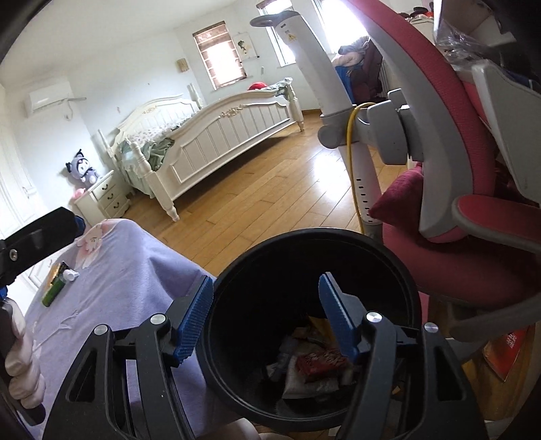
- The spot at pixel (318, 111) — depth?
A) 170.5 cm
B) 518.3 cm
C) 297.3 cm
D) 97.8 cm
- C
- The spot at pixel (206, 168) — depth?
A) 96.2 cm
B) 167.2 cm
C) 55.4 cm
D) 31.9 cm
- B
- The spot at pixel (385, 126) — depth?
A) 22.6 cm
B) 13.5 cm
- A
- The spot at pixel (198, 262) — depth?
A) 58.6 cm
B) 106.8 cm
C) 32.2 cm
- B
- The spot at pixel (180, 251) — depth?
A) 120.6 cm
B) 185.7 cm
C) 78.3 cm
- A
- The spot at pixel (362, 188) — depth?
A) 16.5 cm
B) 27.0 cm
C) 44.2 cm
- C
